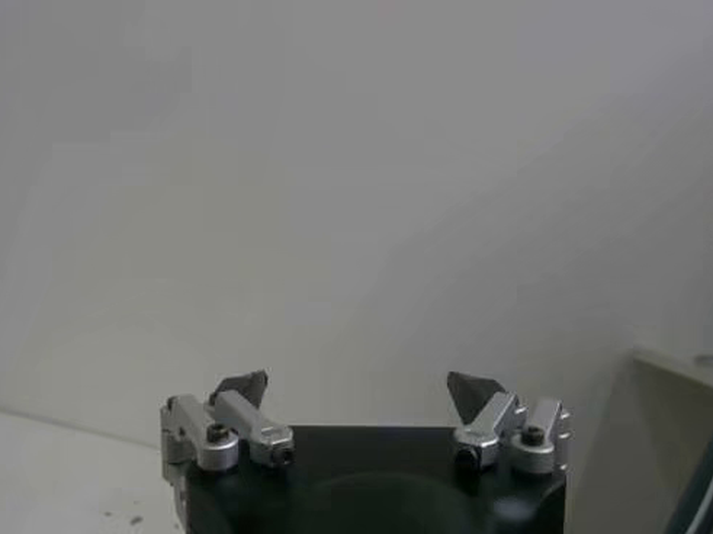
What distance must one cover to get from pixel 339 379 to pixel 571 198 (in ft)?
1.220

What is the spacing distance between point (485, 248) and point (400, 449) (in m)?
0.481

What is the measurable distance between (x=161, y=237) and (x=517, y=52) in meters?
0.496

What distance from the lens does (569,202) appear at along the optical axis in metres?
0.603

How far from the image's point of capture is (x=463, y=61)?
584 millimetres

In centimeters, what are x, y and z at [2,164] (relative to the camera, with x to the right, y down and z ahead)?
(-45.5, -13.1, 58.6)

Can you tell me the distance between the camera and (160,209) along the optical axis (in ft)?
1.945

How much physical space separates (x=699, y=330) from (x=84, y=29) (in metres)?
0.874

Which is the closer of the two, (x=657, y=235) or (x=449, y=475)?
(x=449, y=475)

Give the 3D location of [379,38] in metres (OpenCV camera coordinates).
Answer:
(0.028, -0.279, 0.580)

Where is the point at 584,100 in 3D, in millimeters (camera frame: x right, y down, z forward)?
(278, -203, 591)

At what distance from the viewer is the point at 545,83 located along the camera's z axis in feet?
1.930

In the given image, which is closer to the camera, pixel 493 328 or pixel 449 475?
pixel 449 475

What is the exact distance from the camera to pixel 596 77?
1.933 ft

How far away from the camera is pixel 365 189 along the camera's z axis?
1.954ft

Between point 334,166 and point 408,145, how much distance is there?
95 mm

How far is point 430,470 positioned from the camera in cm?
14.5

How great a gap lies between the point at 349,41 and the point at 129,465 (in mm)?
579

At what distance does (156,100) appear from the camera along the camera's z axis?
586 mm

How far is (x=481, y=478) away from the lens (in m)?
0.145
